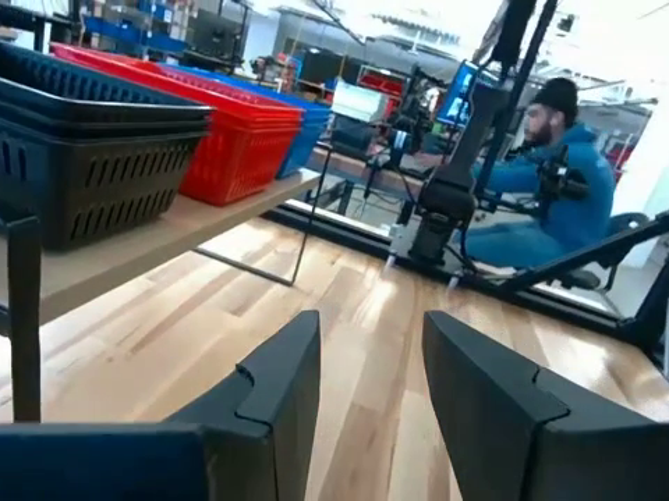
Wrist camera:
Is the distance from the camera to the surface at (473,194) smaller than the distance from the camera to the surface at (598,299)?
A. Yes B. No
A.
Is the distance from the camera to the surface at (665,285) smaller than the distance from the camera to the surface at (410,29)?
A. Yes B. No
A.
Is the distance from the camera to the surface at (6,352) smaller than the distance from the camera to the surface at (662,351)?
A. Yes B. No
A.
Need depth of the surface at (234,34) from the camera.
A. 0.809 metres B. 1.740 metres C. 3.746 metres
C.
